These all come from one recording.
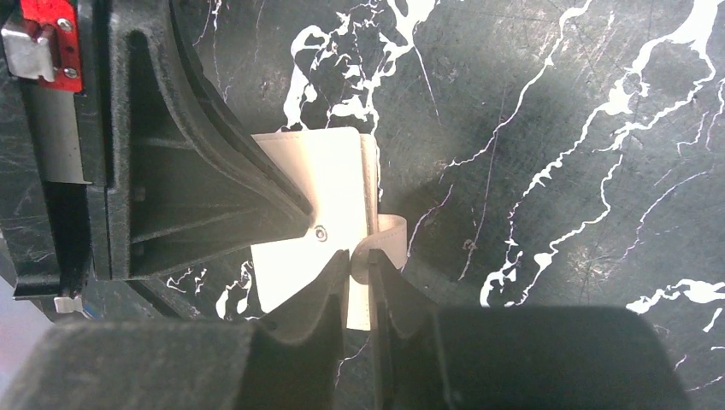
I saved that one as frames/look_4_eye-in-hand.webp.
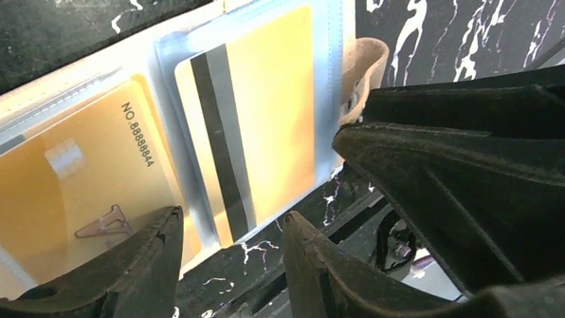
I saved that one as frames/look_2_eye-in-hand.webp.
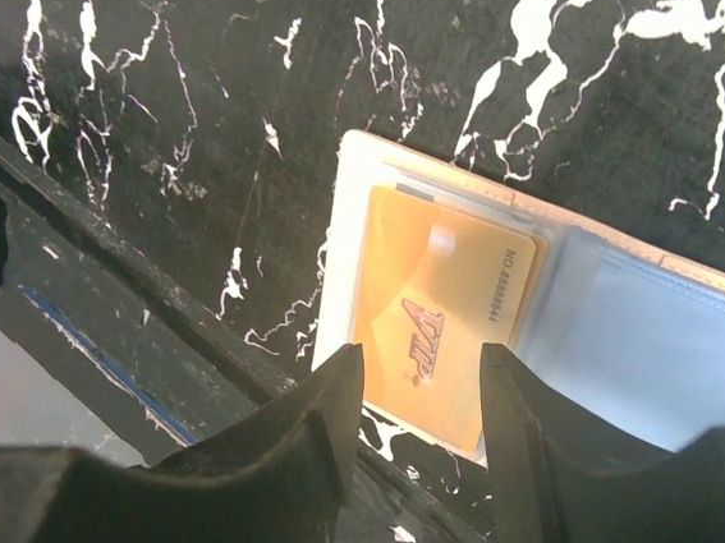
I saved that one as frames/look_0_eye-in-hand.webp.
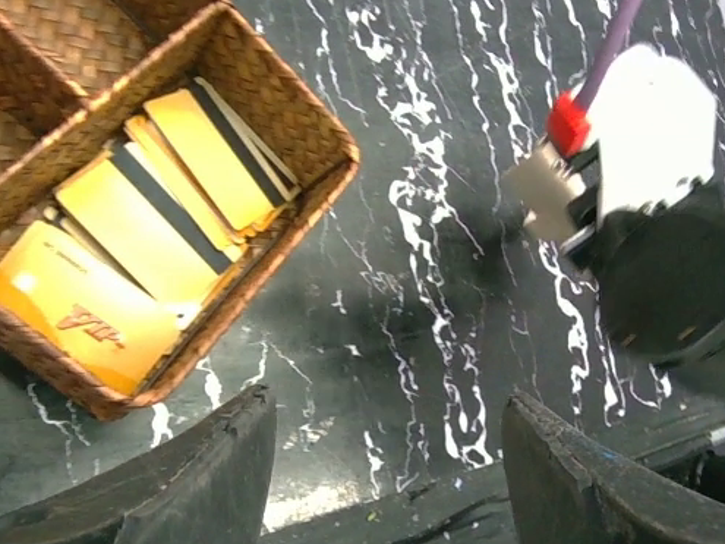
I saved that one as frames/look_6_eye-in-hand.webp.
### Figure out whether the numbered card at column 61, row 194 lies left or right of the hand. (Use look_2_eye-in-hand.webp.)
Left

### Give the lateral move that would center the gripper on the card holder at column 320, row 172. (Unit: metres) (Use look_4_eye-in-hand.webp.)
Left by 0.012 m

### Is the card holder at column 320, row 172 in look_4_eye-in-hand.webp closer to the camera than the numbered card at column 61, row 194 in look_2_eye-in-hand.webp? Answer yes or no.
No

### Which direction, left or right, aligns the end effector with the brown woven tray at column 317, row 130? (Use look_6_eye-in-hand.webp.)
Left

